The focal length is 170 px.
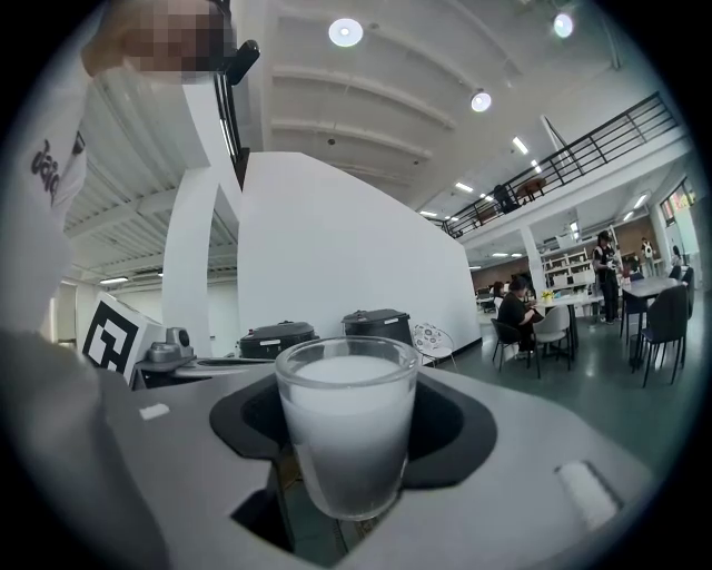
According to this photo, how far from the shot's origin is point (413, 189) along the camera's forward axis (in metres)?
6.09

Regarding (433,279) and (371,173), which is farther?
(371,173)

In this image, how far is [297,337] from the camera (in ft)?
3.29

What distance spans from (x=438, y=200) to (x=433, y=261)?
533.1 centimetres

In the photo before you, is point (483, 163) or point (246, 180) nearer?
point (246, 180)

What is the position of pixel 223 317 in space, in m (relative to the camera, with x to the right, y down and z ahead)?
(-3.320, 0.899, 3.543)

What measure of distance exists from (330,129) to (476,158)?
434.5 cm

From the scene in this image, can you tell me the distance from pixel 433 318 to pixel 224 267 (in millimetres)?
4676

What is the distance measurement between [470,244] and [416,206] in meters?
2.82

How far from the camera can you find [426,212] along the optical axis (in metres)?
6.91

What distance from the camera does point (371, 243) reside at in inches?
87.68

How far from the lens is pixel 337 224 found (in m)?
2.11

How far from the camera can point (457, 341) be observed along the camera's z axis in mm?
2504

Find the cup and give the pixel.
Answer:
[347,434]

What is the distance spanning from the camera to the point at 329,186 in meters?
2.18

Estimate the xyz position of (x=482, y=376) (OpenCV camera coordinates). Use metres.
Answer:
(1.551, 1.152, 1.584)

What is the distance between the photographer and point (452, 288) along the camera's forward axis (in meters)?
2.66

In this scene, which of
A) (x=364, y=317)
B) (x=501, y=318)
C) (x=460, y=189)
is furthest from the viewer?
(x=460, y=189)
